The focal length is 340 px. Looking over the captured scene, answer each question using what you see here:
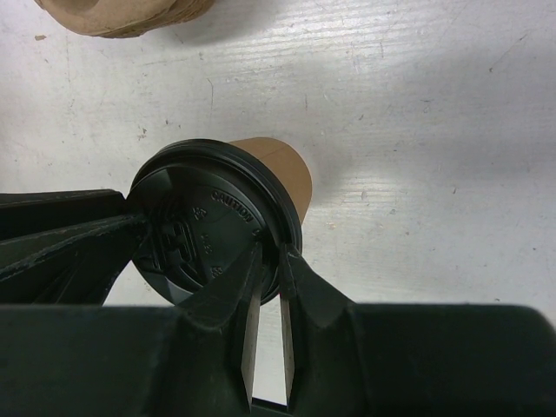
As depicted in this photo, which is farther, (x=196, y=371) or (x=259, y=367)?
(x=259, y=367)

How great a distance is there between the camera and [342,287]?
26.0cm

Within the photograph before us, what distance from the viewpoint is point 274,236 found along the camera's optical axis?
0.478 feet

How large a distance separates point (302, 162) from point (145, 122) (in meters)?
0.13

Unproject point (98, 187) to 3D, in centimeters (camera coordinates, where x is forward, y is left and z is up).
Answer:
(30.9, 16.1, 1.8)

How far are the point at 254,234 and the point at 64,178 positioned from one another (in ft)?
0.85

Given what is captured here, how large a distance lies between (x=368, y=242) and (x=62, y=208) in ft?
0.60

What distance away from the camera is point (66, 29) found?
260 millimetres

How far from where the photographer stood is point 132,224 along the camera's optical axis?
5.89 inches

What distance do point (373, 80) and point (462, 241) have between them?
0.12m

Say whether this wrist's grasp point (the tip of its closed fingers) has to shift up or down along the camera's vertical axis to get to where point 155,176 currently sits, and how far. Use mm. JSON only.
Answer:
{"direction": "up", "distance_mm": 32}

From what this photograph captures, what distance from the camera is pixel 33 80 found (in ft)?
0.95

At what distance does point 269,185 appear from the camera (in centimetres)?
14.6

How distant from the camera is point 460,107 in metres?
0.19

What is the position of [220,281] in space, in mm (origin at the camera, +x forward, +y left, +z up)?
(97, 16, -21)

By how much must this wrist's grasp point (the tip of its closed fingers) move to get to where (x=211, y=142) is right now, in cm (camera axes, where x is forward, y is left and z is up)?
(0.2, 2.6, 4.7)

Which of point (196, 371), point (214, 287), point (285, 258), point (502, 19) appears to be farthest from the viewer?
point (502, 19)

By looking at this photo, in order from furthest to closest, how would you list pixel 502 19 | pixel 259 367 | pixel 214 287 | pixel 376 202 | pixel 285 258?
1. pixel 259 367
2. pixel 376 202
3. pixel 502 19
4. pixel 285 258
5. pixel 214 287

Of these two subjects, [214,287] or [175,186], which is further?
[175,186]

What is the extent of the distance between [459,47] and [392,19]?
0.127 feet

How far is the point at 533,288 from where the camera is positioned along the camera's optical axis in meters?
0.21

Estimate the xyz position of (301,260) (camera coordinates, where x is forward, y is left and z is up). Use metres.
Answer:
(0.119, -0.009, -0.018)

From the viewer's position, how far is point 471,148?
0.642 feet

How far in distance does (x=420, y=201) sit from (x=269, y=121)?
0.11 meters

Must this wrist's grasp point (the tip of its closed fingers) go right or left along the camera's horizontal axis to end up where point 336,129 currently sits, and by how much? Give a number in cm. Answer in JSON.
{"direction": "right", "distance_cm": 4.1}

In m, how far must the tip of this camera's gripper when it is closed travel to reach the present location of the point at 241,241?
0.01
